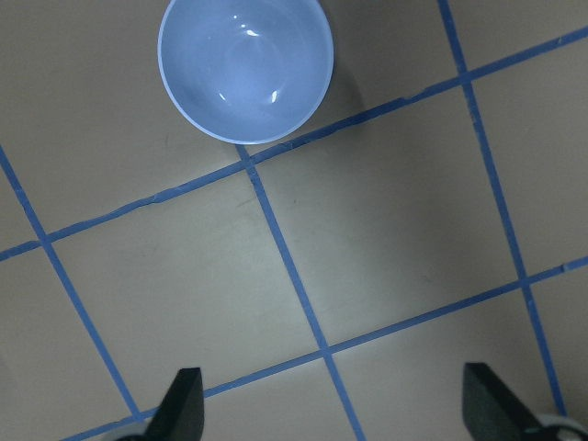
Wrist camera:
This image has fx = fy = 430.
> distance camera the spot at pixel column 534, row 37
43.0 cm.
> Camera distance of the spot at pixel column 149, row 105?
43.9 cm.
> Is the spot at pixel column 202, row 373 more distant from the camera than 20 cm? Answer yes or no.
Yes.
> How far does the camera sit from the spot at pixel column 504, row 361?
50.5 cm.
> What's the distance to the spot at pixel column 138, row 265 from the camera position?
47.6 cm.
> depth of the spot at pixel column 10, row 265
47.3 cm.
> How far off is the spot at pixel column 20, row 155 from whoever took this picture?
45.0 cm.
